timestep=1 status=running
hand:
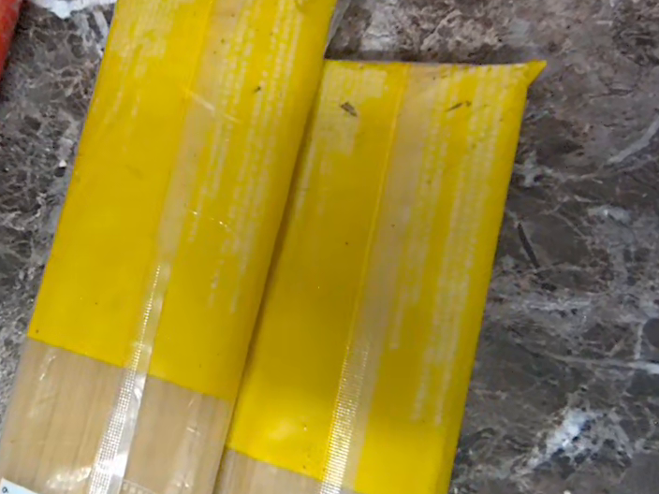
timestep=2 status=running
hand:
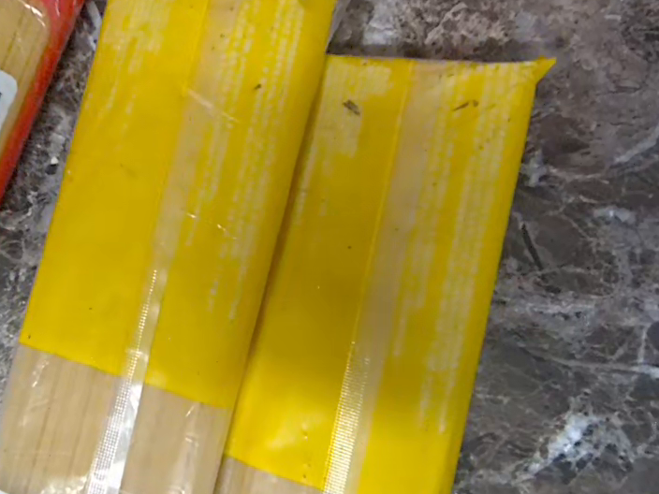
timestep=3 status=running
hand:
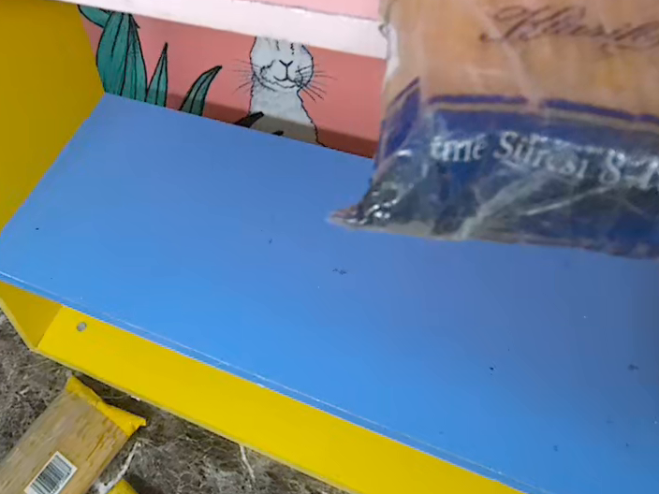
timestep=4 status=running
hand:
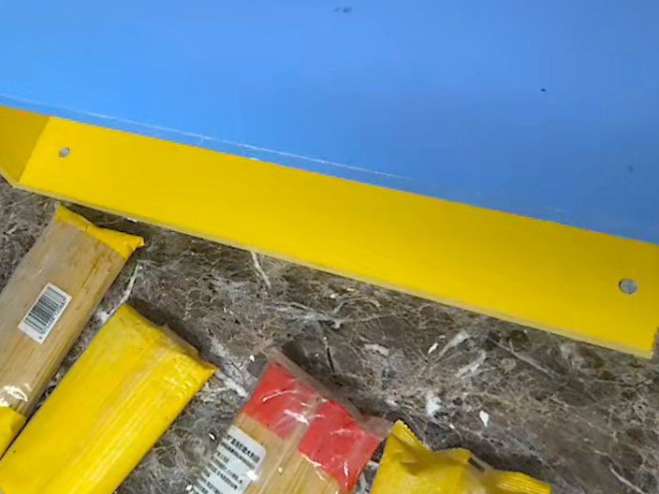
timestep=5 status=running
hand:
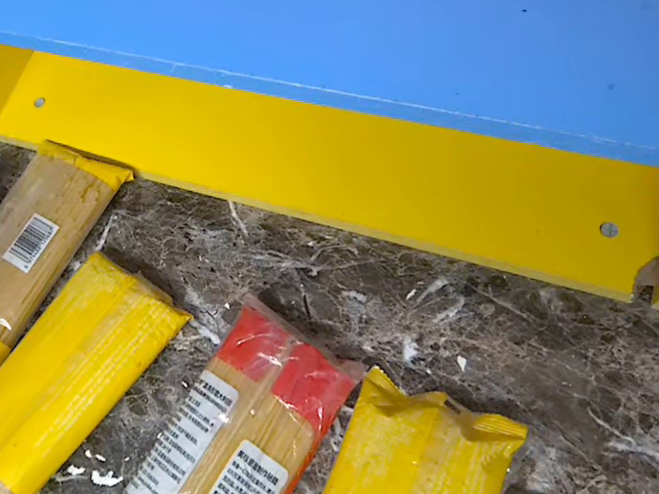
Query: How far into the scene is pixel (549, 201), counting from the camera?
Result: 43.7 cm
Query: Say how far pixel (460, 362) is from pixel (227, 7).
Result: 24.0 cm
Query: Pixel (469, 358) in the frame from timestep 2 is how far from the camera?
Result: 21.8 cm
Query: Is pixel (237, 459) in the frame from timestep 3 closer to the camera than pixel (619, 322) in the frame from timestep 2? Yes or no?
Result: no
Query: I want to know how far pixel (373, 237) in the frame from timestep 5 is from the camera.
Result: 44.2 cm
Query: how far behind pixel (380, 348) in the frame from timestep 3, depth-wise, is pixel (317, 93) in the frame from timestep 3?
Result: 19.9 cm
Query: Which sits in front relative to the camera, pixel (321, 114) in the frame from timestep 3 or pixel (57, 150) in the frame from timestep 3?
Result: pixel (57, 150) in the frame from timestep 3
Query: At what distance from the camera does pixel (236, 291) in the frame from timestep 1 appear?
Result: 20.9 cm
